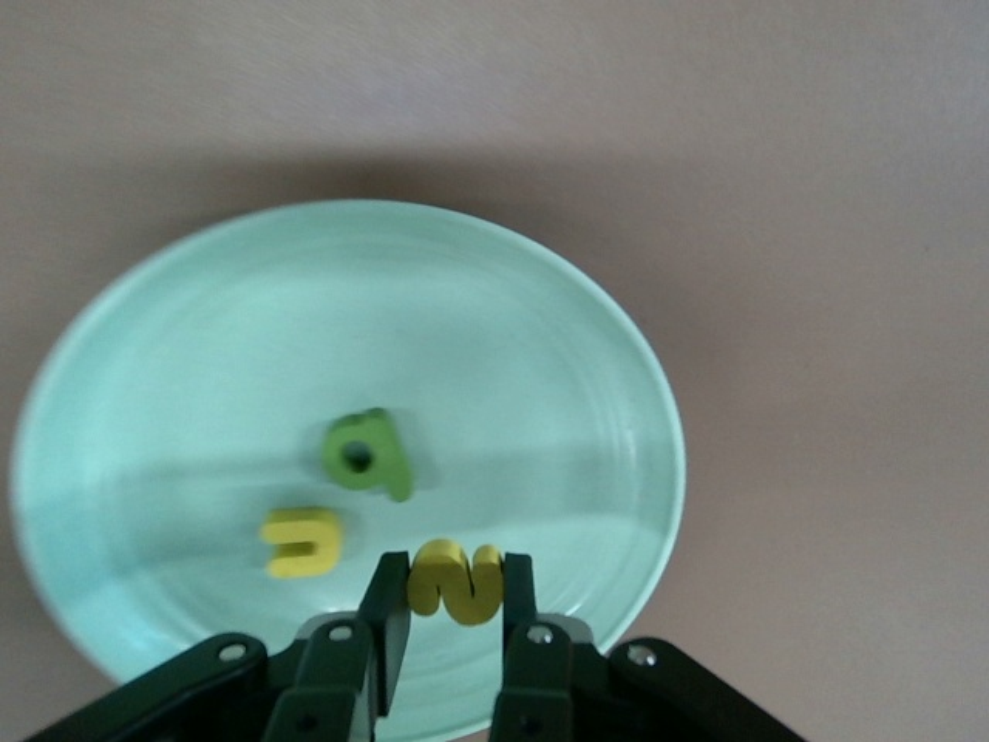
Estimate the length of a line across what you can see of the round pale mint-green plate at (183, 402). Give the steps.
Physical span ≈ 18.7 cm
Opposite edges: (15, 454), (675, 411)
Span in pixels = √((675 − 15)² + (454 − 411)²) = 661 px
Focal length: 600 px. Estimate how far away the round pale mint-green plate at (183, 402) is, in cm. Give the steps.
Depth = focal length × physical span ÷ span in pixels = 600 × 18.7 ÷ 661 = 17.0 cm
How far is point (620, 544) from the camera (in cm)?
21.4
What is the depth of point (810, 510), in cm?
24.1
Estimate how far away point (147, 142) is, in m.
0.161
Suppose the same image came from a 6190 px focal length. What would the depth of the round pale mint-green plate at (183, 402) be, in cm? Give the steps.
Depth = focal length × physical span ÷ span in pixels = 6190 × 18.7 ÷ 661 = 175.1 cm
